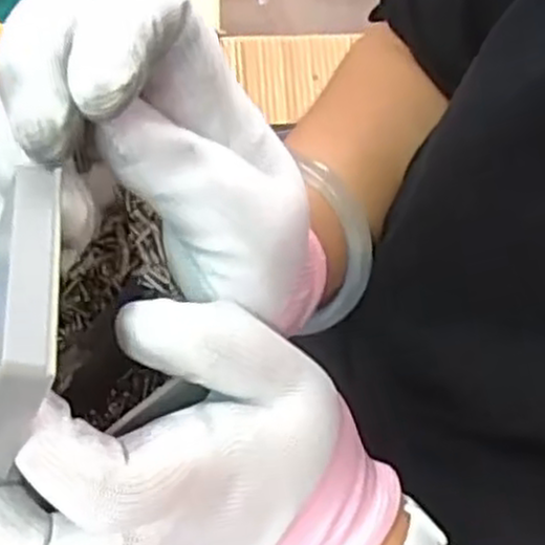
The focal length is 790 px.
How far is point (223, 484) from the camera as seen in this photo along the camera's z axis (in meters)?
0.219

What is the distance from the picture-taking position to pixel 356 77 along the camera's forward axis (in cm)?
38.9

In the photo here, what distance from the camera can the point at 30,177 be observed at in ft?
0.630

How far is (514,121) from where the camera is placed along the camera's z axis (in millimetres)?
260

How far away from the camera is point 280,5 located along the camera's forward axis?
1.182m

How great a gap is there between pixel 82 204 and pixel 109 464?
2.74 inches

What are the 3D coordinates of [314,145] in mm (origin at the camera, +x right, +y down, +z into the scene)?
(17, -52, 347)

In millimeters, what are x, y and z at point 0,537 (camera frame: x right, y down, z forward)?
(-69, 67, 188)

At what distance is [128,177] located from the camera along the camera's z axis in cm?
21.8

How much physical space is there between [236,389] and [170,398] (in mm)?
20

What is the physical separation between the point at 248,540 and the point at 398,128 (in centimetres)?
19.1

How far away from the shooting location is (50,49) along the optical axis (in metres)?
0.199

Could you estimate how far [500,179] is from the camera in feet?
0.879

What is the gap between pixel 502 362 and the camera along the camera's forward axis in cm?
27.5

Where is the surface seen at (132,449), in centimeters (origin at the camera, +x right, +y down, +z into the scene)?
(-3.5, 4.5, 19.3)
